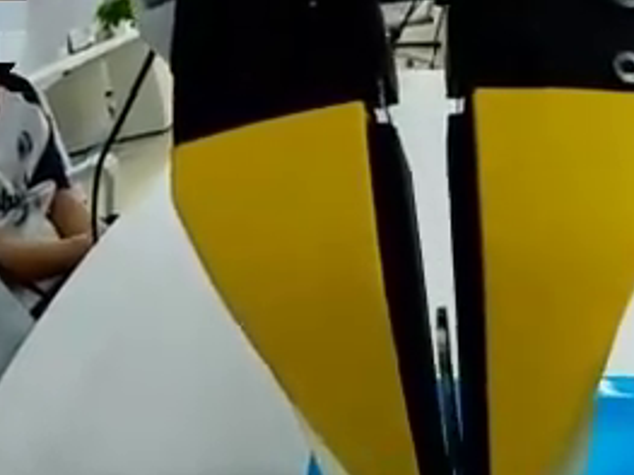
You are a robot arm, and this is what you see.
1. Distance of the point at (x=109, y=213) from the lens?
around 106 cm
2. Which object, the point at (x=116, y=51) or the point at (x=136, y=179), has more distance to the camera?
the point at (x=116, y=51)
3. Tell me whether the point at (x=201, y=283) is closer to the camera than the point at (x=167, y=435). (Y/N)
N
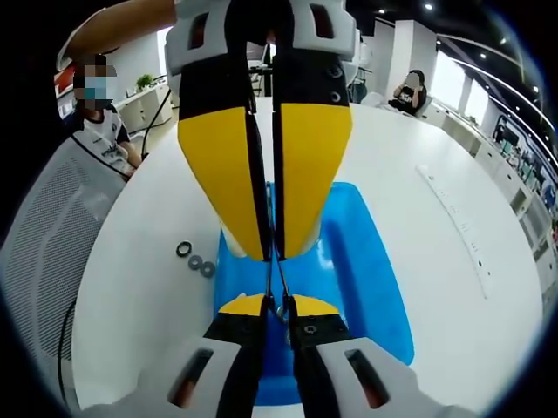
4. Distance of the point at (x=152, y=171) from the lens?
around 27 cm
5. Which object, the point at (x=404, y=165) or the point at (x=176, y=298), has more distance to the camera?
the point at (x=404, y=165)
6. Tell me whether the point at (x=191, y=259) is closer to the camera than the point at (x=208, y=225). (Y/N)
Y
